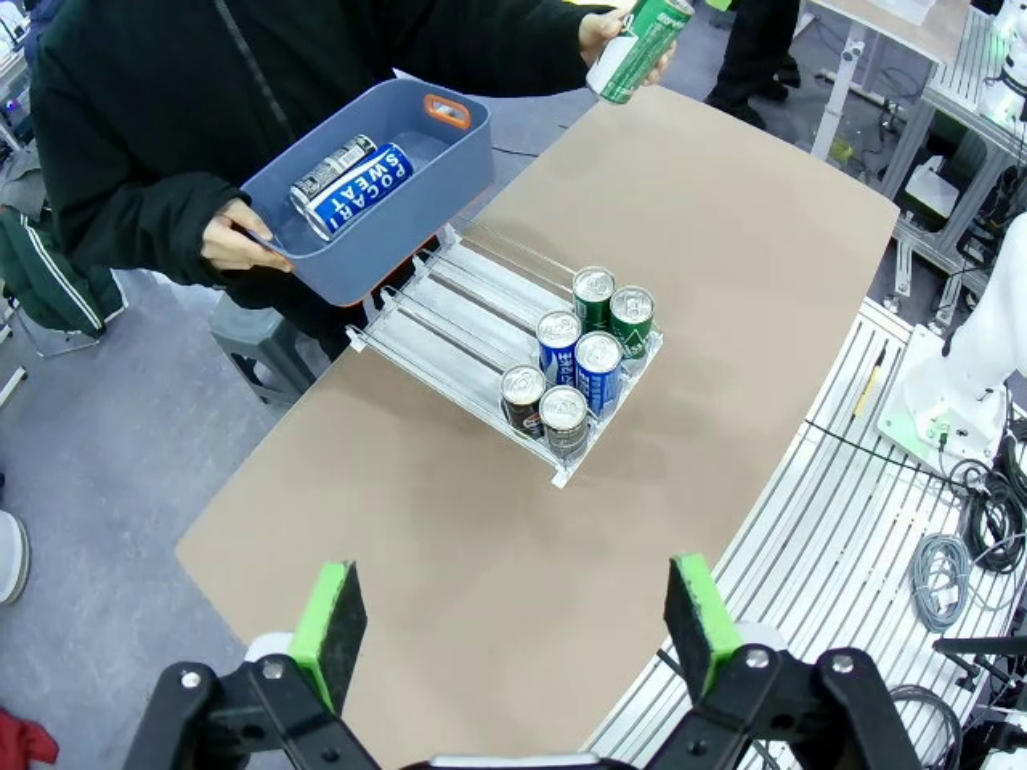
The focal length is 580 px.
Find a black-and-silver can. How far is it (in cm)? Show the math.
Pixel: (565, 409)
Edge pixels: (545, 427), (587, 415)
Apparent size = √((587 − 545)² + (427 − 415)²) = 44 px
Physical size ≈ 4.7 cm
Depth = focal length × physical size ÷ apparent size = 580 × 4.7 ÷ 44 = 62.0 cm
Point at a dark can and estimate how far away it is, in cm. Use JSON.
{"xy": [522, 385], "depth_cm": 64.1}
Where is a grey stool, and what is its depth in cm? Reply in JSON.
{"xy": [254, 337], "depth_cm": 145.1}
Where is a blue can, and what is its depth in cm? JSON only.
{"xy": [369, 183], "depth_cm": 62.2}
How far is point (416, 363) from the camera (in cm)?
80.6
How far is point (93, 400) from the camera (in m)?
1.952
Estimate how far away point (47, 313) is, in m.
1.720
